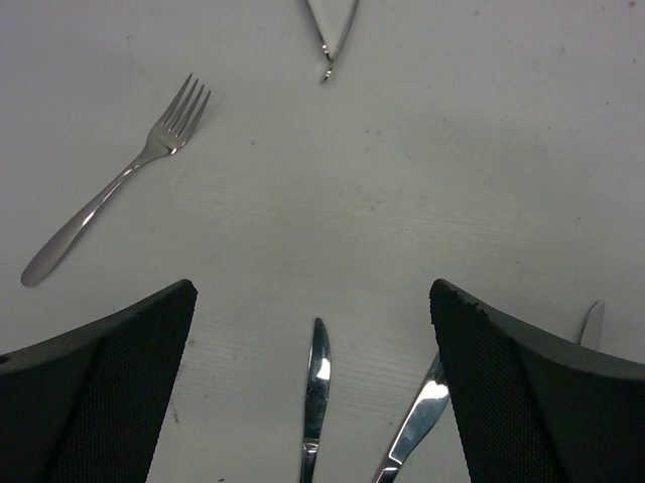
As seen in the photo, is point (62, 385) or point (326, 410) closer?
point (62, 385)

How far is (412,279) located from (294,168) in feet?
0.397

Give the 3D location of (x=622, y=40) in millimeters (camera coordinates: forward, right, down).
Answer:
(312, 235, -164)

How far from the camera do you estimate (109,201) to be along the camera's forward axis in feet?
0.943

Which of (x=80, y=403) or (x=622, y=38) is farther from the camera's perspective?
(x=622, y=38)

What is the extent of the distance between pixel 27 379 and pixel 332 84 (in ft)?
0.916

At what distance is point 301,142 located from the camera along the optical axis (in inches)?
11.66

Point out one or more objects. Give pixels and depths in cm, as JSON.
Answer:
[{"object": "fork", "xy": [115, 186], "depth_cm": 28.7}]

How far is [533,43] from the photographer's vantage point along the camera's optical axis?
30.8cm

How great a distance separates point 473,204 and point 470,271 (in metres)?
0.051

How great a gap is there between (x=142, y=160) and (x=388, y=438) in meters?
0.274

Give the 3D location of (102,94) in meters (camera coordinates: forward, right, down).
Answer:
(0.292, -0.170, -0.113)

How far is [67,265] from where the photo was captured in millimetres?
284

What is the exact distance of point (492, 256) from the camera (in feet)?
0.976

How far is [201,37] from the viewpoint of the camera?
297 mm

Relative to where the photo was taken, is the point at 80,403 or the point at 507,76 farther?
the point at 507,76

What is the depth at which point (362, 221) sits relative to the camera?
29.5 centimetres

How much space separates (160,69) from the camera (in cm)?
29.4
